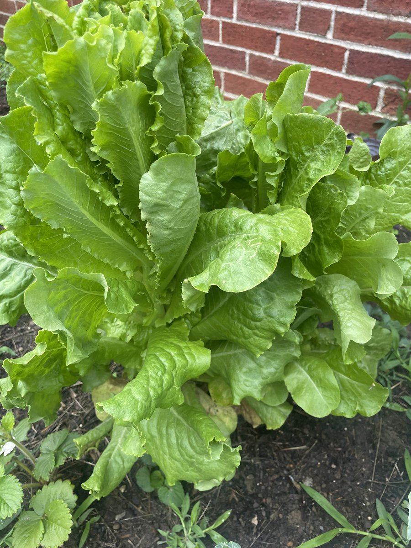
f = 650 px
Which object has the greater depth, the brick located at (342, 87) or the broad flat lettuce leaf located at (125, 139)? brick
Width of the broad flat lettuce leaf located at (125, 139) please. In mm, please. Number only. 81
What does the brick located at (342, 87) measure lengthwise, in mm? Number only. 182
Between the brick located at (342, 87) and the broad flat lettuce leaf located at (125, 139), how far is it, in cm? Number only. 95.8
